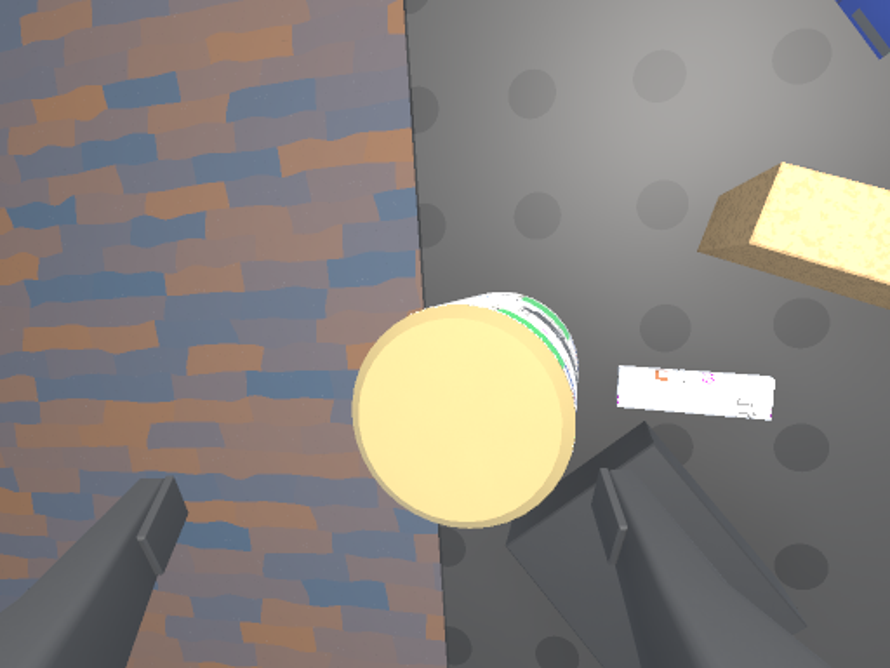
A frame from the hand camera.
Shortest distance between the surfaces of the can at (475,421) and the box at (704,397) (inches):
0.7
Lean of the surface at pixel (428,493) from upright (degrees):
90
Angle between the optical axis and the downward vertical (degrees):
15
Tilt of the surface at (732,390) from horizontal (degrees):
0
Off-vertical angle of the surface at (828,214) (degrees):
90
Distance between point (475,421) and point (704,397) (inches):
5.2
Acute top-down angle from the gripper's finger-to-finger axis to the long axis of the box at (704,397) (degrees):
2
